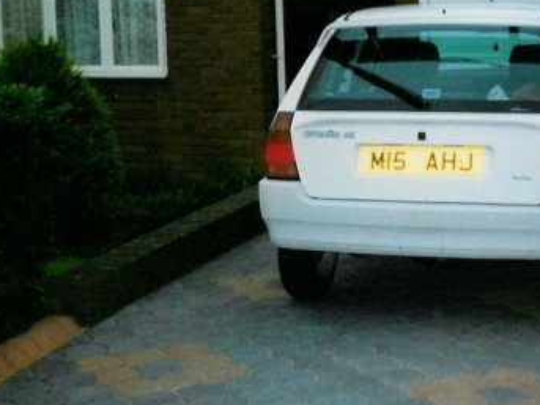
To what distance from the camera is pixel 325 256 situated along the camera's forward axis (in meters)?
7.52

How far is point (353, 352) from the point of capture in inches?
253

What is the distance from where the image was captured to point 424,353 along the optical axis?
20.8 ft

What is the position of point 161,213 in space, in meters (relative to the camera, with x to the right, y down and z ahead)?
(-0.79, 0.08, 9.45)

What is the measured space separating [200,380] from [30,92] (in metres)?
1.79

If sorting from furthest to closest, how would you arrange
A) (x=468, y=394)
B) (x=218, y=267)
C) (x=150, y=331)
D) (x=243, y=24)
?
(x=243, y=24) → (x=218, y=267) → (x=150, y=331) → (x=468, y=394)

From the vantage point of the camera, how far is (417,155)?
636cm

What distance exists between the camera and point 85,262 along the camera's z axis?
7762mm

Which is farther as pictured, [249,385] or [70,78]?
[70,78]

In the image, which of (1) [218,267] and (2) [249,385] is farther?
(1) [218,267]

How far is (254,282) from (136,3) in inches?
189

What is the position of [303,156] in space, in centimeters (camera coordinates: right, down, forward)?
(17, -23, 659)

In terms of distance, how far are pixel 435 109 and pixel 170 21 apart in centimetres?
571

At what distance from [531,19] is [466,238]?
125 centimetres

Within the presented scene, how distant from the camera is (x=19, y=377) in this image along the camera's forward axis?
20.4 feet

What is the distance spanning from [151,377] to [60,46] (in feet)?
11.6

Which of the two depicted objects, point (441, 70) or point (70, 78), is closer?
point (441, 70)

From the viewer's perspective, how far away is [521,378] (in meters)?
5.90

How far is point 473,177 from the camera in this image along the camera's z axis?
247 inches

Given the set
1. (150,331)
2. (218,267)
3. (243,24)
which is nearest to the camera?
(150,331)

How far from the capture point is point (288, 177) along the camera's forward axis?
262 inches

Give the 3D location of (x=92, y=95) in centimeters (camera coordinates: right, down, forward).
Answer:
(-124, -75, 906)

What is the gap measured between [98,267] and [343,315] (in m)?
1.42
